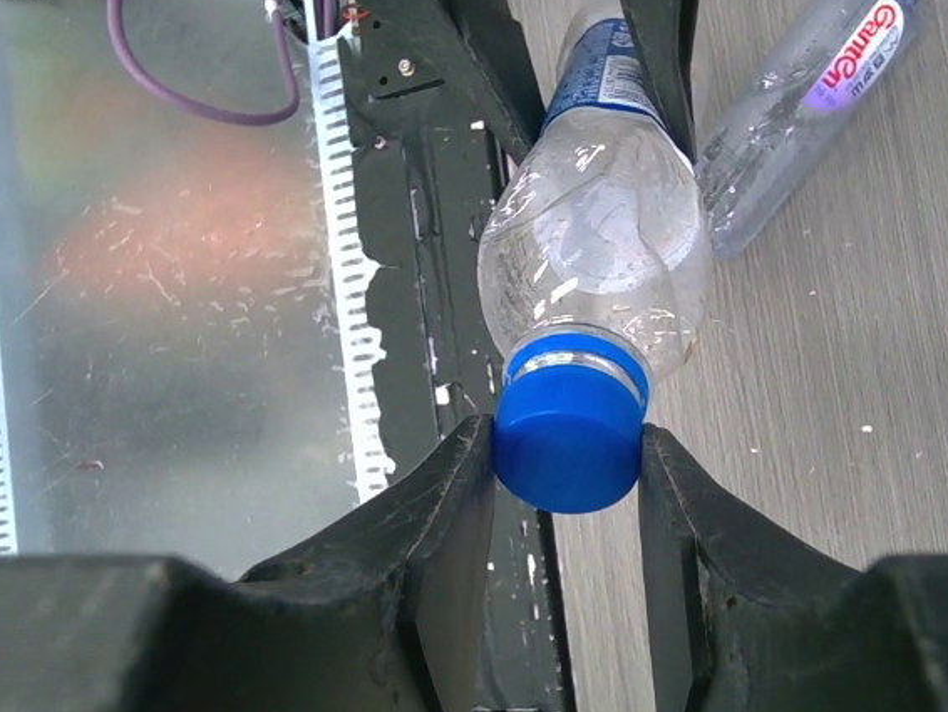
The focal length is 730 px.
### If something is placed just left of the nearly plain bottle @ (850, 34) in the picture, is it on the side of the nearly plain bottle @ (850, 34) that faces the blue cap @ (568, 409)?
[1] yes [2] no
1

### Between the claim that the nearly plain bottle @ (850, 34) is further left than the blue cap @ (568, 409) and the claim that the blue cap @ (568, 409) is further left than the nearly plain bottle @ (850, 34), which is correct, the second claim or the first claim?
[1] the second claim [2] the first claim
1

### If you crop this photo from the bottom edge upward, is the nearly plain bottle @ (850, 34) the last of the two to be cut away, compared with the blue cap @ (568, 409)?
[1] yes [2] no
1

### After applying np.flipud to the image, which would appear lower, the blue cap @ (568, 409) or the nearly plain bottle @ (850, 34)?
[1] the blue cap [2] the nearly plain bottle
2

